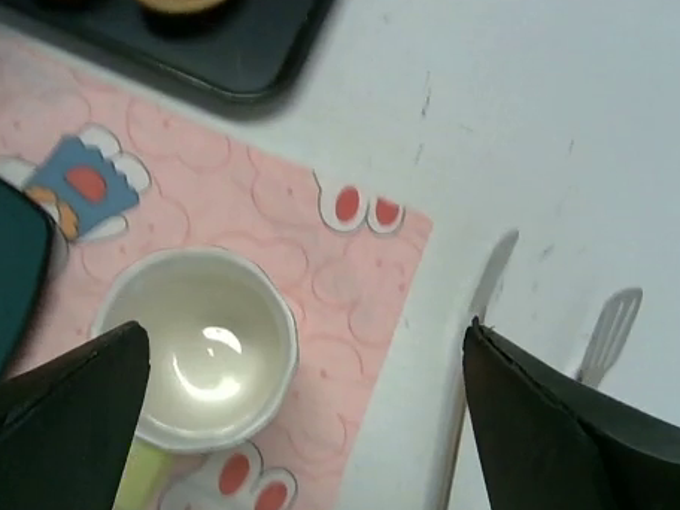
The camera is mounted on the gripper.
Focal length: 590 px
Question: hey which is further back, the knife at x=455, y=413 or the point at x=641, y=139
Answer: the point at x=641, y=139

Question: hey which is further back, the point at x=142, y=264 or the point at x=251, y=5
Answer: the point at x=251, y=5

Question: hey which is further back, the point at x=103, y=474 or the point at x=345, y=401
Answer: the point at x=345, y=401

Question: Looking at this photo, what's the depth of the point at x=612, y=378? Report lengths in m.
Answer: roughly 0.373 m

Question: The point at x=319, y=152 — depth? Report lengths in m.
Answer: roughly 0.378 m

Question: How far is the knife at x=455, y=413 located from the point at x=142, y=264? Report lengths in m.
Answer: roughly 0.212 m

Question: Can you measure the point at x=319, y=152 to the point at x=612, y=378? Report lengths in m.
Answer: roughly 0.237 m

